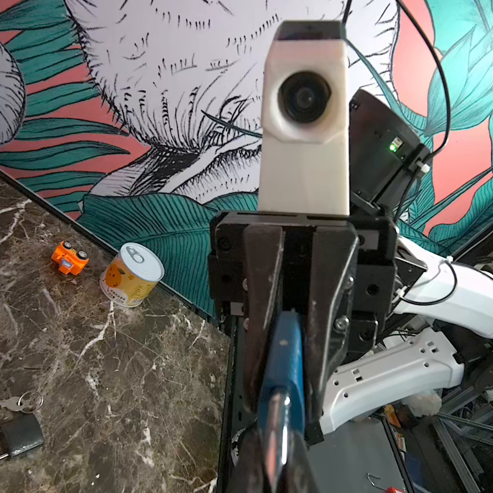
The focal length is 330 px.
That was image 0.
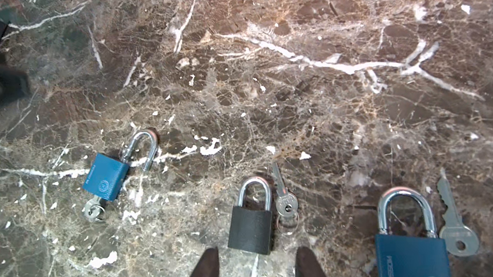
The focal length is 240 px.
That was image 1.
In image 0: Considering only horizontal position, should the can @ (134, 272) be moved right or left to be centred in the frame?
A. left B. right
B
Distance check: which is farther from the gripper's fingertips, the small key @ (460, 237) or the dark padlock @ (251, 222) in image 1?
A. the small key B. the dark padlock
A
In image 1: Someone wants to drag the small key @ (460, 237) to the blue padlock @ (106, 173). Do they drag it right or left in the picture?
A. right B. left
B
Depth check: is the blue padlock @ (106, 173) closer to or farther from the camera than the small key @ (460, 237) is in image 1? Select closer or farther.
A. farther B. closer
A
